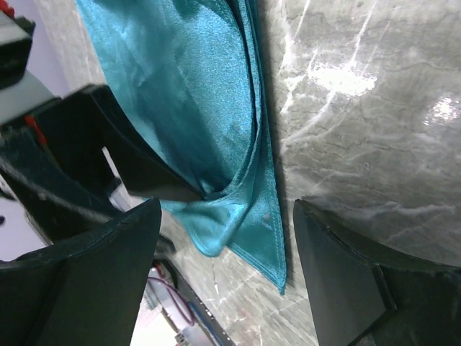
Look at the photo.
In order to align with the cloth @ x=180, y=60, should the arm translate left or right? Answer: Left for the cloth @ x=180, y=60.
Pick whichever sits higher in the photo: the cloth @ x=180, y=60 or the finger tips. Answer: In the photo, the cloth @ x=180, y=60 appears higher than the finger tips.
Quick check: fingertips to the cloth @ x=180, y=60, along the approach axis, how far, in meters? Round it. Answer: I'd say 0.09 meters.
